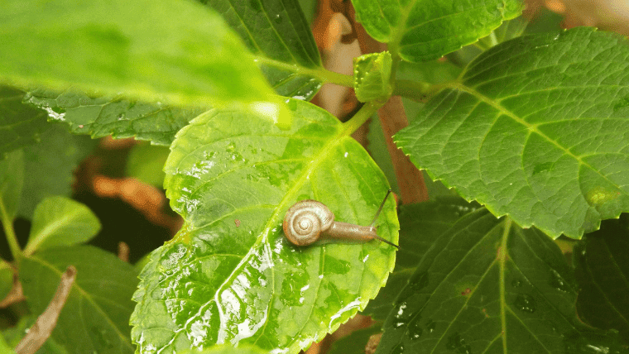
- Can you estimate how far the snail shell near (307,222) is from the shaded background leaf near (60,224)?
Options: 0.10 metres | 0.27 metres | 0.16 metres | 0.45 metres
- 0.16 metres
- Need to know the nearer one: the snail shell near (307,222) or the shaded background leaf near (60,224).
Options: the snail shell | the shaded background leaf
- the snail shell
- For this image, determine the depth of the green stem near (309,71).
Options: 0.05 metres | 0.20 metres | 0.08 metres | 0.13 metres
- 0.20 metres
